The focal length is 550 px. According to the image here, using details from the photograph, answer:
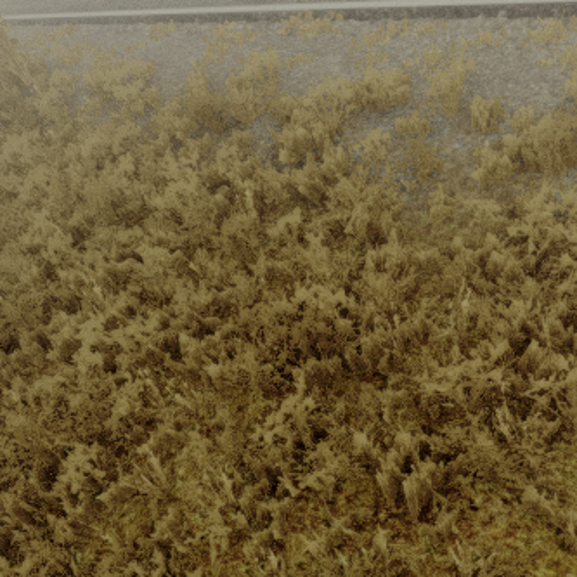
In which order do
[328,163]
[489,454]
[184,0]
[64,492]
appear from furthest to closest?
1. [184,0]
2. [328,163]
3. [64,492]
4. [489,454]

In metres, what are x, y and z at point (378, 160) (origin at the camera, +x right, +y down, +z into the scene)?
(0.99, -1.46, 6.38)

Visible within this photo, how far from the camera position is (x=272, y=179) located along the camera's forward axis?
20.6ft

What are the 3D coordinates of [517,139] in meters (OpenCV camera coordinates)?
(2.21, -1.47, 5.63)

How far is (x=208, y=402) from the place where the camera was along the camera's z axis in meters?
5.01

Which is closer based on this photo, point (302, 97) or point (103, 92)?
point (302, 97)

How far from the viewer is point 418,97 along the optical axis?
22.8 ft

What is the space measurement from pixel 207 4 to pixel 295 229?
723 cm

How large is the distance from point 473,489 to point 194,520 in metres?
2.08

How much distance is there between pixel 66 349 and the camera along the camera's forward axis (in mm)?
5846

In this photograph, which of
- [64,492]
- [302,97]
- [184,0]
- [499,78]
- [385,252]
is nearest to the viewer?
[64,492]

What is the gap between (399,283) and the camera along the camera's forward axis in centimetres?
486

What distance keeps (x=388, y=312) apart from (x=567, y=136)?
2183 mm

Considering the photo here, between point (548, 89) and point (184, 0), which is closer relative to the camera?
point (548, 89)

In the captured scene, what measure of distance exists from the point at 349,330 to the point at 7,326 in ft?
12.7

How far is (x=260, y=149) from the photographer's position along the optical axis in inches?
284

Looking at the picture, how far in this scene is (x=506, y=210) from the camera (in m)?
5.44

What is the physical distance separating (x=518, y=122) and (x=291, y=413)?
3950mm

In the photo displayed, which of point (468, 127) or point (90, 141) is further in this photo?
point (90, 141)

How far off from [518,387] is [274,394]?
1.93m

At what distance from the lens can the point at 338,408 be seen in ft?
14.3

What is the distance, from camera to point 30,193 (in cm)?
745

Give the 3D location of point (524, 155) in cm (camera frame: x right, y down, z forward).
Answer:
(223, -128, 551)
